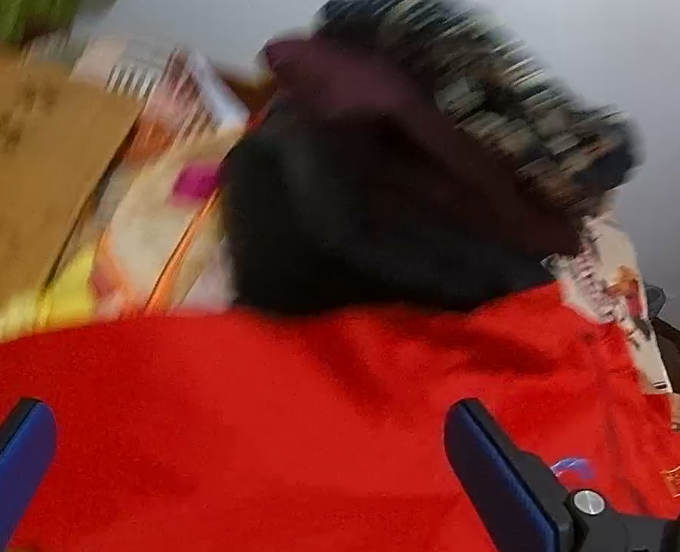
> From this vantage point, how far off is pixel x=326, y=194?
Roughly 11.7 in.
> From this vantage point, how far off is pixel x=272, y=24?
Roughly 51.0 in.
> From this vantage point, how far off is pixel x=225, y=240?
Roughly 15.8 in.
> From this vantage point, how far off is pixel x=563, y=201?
Roughly 11.4 in.
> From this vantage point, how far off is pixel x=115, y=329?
Roughly 11.0 in.
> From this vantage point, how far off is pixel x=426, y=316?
Roughly 14.2 in.
